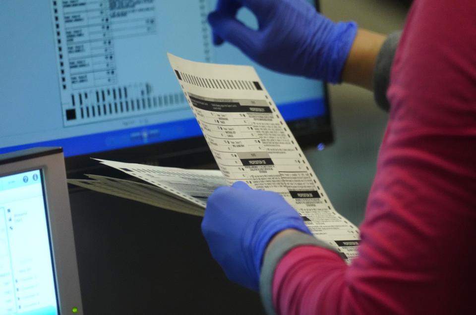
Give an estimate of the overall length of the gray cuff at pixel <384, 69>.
About 9.3 centimetres
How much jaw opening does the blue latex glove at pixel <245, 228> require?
About 9.5 centimetres
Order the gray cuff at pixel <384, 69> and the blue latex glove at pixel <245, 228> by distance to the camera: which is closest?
The blue latex glove
